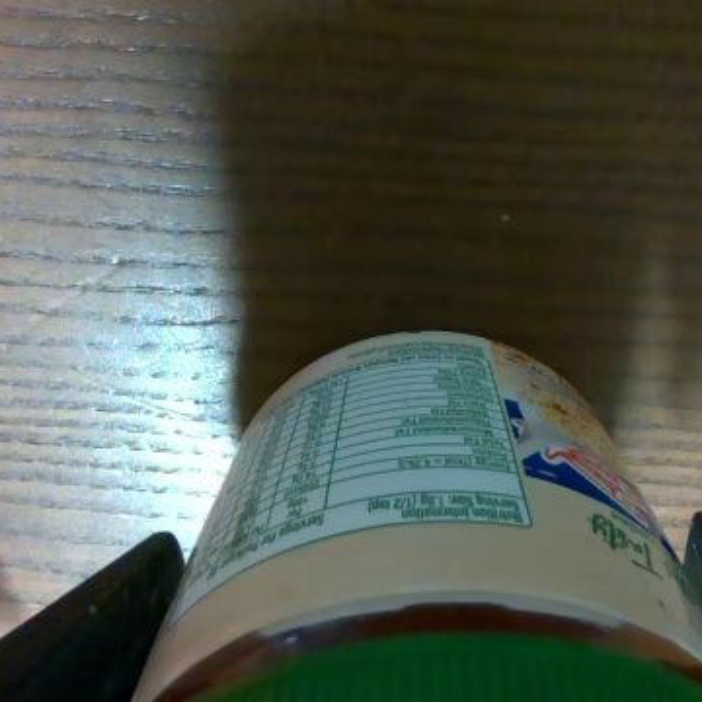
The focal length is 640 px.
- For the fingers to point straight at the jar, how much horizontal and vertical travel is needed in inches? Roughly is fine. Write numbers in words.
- Right: zero inches; up: one inch
